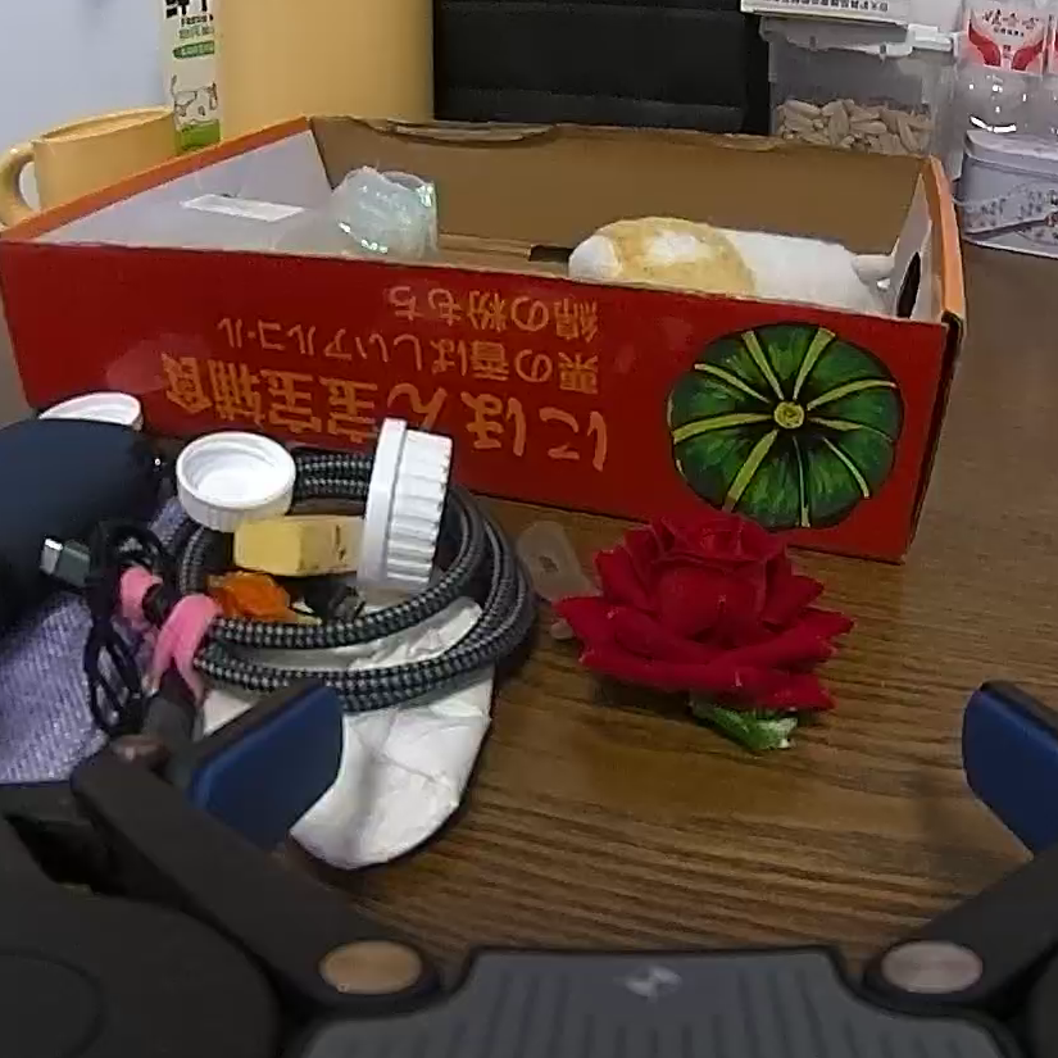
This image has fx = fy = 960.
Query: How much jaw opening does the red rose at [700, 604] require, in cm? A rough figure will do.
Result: 5 cm
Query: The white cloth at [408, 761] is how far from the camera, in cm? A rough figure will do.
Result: 17 cm
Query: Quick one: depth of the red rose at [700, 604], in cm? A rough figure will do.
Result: 19 cm
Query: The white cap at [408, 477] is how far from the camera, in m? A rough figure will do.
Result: 0.20 m
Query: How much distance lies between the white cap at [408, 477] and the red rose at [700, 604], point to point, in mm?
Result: 69 mm
